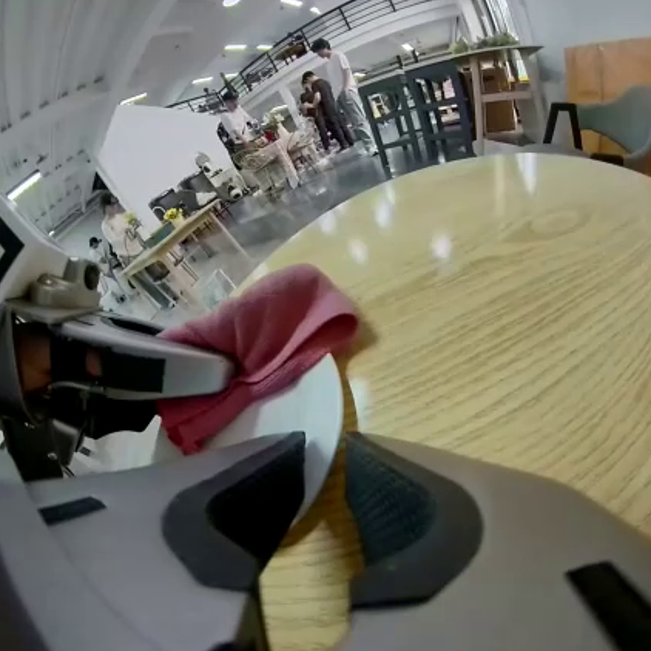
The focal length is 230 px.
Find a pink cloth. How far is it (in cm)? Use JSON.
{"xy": [292, 318], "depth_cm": 15.7}
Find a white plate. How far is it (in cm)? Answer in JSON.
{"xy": [312, 406], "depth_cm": 12.4}
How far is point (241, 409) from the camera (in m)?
0.150
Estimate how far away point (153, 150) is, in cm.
335.6
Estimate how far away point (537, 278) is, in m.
0.114
